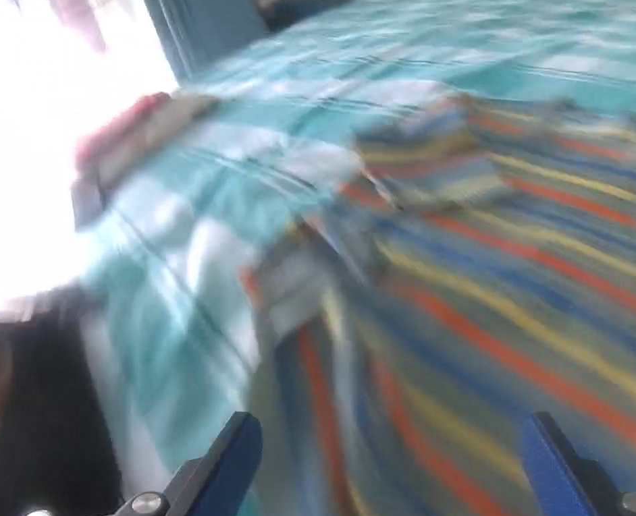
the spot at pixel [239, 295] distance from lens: 34.9 cm.
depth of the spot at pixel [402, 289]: 27.8 cm.
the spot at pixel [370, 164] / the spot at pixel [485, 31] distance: 53.9 cm.
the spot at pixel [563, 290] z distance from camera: 22.5 cm.
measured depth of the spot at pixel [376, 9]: 123.5 cm.
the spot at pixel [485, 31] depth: 69.2 cm.
